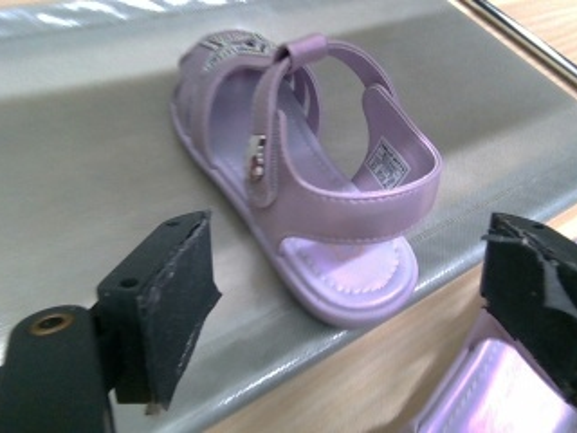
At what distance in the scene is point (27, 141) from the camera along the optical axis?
205 mm

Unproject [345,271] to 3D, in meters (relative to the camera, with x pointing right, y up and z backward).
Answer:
(0.022, -0.021, -0.151)

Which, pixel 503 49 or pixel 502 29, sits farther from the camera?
pixel 502 29

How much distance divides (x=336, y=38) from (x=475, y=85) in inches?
4.14

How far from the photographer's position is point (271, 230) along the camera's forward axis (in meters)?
0.152

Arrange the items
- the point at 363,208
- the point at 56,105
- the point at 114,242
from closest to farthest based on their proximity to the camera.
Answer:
the point at 363,208 → the point at 114,242 → the point at 56,105

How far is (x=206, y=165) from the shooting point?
19.0 cm

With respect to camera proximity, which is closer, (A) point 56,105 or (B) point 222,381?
(B) point 222,381

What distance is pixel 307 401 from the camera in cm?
14.7

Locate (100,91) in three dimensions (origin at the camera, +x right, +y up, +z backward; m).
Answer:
(-0.108, 0.072, -0.231)

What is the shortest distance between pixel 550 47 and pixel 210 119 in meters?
0.291

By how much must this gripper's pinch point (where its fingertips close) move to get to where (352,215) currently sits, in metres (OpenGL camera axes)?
(0.001, 0.008, 0.006)

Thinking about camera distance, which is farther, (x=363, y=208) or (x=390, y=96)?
(x=390, y=96)

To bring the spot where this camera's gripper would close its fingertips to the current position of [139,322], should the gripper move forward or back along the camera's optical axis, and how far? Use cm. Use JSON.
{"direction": "back", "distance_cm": 4.4}

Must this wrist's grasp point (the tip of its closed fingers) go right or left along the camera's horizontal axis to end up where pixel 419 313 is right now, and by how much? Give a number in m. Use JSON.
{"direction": "right", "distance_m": 0.041}

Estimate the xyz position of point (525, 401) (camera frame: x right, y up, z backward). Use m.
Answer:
(0.087, -0.068, -0.138)

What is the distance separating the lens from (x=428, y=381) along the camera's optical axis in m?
0.154

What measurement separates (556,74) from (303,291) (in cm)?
28.3

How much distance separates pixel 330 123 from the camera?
232 millimetres

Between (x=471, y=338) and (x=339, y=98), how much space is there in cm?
15.9

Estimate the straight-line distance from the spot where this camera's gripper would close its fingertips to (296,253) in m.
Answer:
0.044

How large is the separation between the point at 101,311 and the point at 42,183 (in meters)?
0.150

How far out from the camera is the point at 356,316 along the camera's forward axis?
0.144m

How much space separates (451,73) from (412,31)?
0.176 ft

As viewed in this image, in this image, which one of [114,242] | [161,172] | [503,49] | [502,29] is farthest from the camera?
[502,29]

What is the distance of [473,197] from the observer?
20.7 cm

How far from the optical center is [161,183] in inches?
7.73
